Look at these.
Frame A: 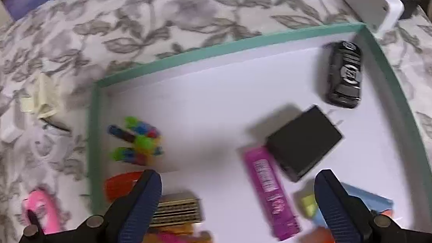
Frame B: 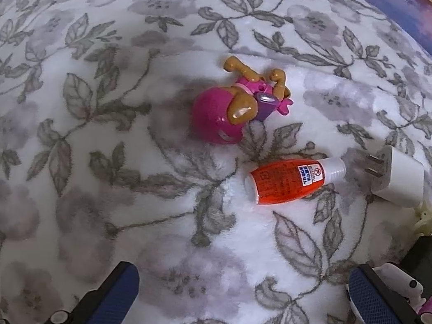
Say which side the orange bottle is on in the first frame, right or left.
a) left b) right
a)
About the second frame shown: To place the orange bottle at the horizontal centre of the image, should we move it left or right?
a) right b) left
b)
